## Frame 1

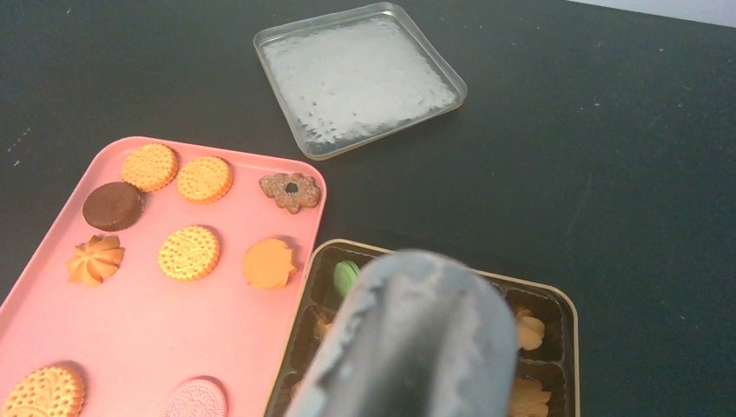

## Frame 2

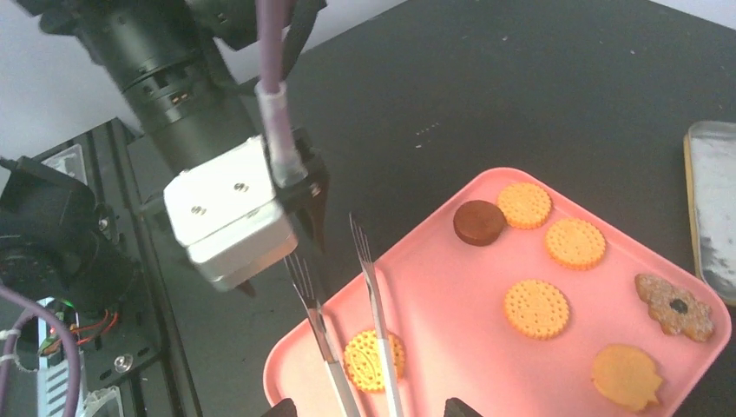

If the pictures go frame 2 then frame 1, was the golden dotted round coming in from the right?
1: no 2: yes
2
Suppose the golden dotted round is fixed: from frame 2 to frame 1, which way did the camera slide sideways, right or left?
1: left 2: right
2
